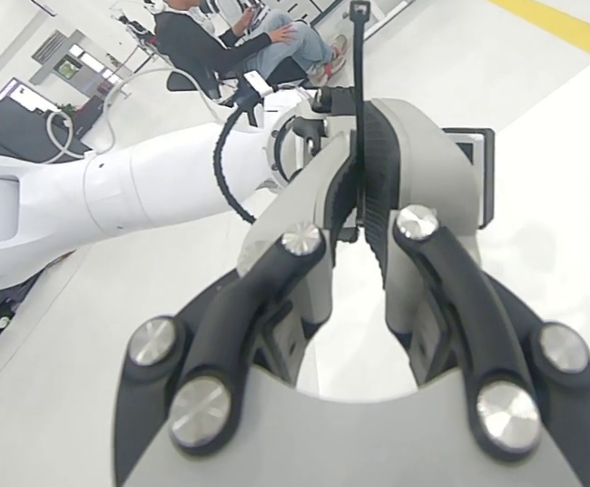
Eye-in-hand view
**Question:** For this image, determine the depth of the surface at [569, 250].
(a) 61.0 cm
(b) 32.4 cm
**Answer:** b

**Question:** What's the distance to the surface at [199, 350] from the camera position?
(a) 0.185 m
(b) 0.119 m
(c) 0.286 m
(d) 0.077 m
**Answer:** d

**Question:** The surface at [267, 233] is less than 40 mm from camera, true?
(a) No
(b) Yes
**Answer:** a

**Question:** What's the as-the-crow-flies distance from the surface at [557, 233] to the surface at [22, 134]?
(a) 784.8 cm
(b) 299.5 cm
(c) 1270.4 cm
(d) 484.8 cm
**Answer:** d

